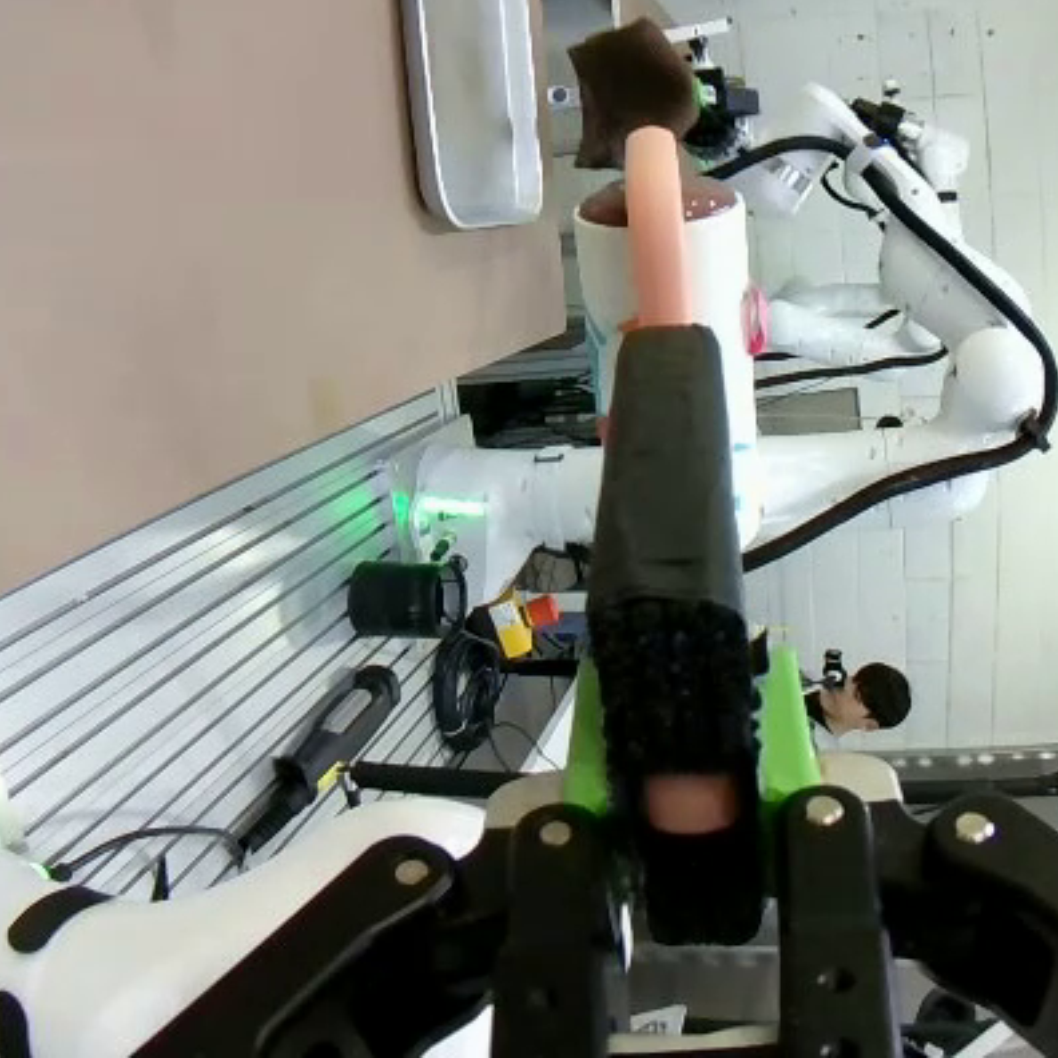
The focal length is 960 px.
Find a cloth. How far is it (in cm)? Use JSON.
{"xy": [629, 76], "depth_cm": 83.3}
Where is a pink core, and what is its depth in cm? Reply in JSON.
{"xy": [658, 241], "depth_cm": 18.5}
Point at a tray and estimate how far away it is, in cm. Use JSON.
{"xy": [466, 44], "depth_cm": 90.4}
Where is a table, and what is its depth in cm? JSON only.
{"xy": [65, 257], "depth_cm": 40.7}
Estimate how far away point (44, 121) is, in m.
0.38
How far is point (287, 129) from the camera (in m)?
0.60
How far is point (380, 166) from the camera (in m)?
0.74
